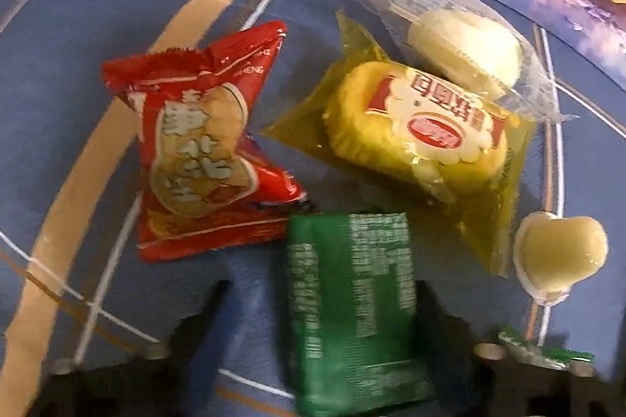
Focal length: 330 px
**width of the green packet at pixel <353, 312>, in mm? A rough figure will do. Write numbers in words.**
forty-one millimetres

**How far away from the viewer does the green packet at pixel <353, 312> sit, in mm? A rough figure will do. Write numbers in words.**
one hundred three millimetres

